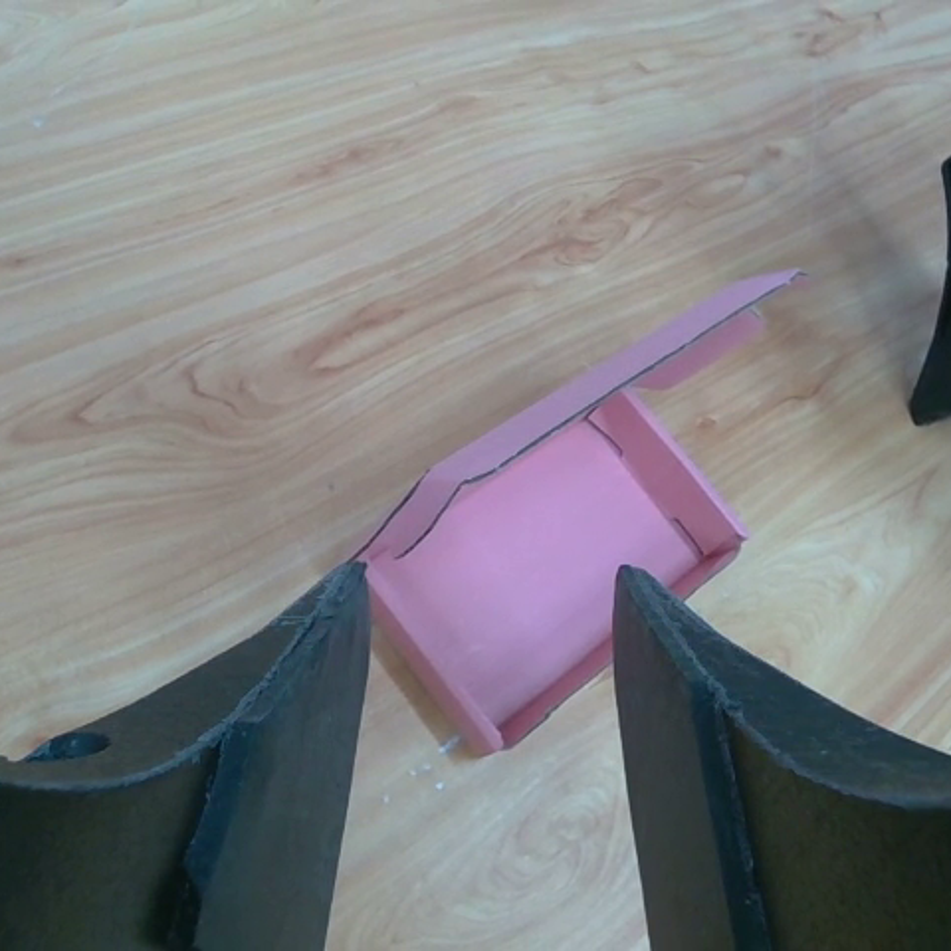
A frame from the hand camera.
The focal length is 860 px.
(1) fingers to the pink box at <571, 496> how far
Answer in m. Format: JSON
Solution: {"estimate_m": 0.191}
